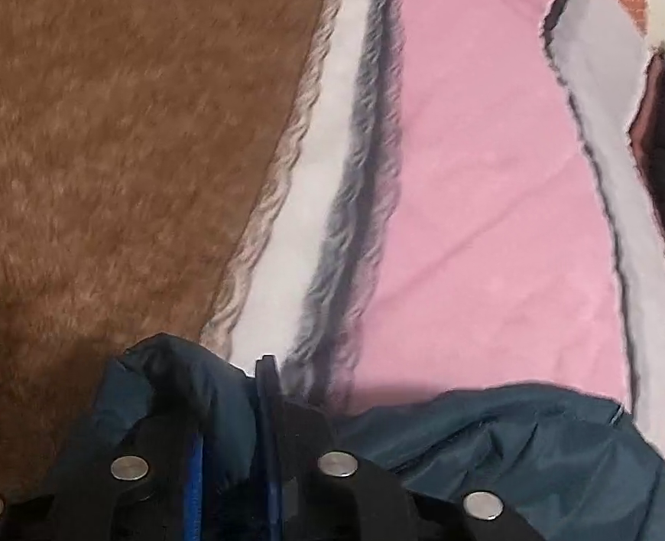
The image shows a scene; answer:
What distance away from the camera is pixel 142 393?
0.115 meters

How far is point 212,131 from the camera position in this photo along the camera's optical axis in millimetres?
202

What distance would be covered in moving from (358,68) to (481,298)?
6.36 inches

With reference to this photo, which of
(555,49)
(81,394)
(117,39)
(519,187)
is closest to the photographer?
(81,394)

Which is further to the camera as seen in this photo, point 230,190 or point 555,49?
point 555,49

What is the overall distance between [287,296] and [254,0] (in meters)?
0.193

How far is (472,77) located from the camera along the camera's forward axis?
1.323 ft

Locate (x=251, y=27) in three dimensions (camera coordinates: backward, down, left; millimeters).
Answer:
(-249, -140, 41)

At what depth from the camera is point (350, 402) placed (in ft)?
0.633

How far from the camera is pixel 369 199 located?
244 millimetres

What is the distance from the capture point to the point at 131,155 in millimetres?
173

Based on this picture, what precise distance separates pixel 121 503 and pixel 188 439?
21 millimetres

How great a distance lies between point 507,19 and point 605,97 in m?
0.358

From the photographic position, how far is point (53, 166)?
15.1cm

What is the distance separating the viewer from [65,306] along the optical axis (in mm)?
138

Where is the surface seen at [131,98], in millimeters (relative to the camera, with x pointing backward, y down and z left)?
(-182, -75, 84)

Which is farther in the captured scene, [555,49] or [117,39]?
[555,49]

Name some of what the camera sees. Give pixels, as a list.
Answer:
- dark teal jacket (526,449)
